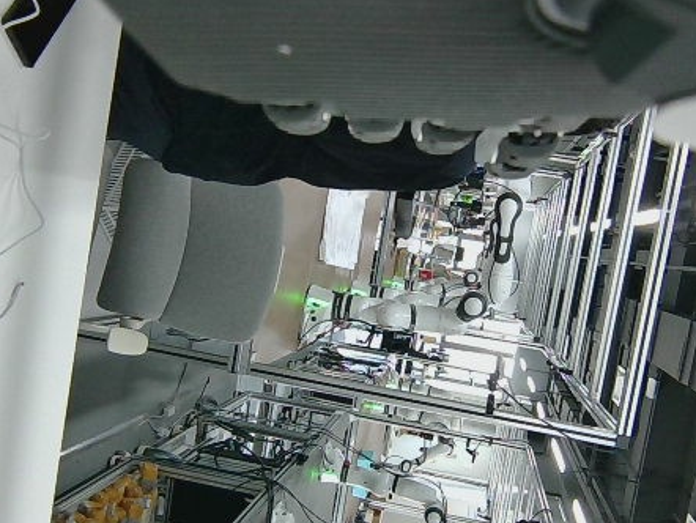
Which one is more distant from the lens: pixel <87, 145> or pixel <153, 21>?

Pixel <87, 145> is deeper.

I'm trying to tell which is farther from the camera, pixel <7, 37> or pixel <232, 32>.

The more distant is pixel <7, 37>.

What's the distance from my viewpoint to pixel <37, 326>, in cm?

Roughly 101.5 cm.

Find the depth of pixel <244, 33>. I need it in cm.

10.5 cm or so.

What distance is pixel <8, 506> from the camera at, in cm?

Roughly 101.5 cm.

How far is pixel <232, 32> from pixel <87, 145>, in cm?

About 101.4 cm, straight-line.

